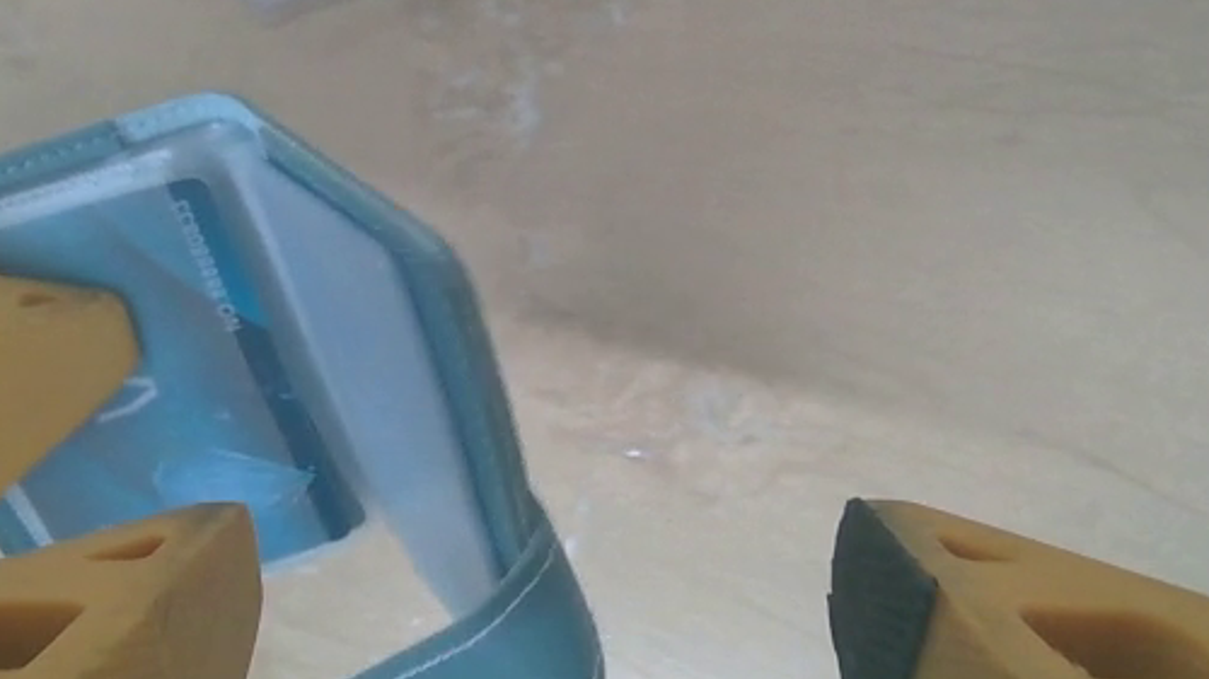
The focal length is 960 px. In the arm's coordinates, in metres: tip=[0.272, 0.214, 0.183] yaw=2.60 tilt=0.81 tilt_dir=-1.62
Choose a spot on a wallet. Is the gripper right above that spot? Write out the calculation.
Wallet: pixel (315, 385)
Spot straight below the gripper: (848, 469)
Gap right in the image ~ -0.078 m
Gap up in the image ~ 0.019 m
Image right, in the arm's axes = (cos(yaw), sin(yaw)) = (cos(2.60), sin(2.60)) = (-0.857, 0.516)
Image up, in the arm's axes = (-sin(yaw), cos(yaw)) = (-0.516, -0.857)
Move = gap right * image right + gap up * image up = -0.078 * (-0.857, 0.516) + 0.019 * (-0.516, -0.857) = (0.057, -0.057) m
Goal = tip + move = (0.272, 0.214) + (0.057, -0.057) = (0.329, 0.157) m
Length of the move = sqrt(0.057**2 + (-0.057)**2) = 0.081 m
Lined up (within 0.02 m)? 0.081 >= 0.02, so no
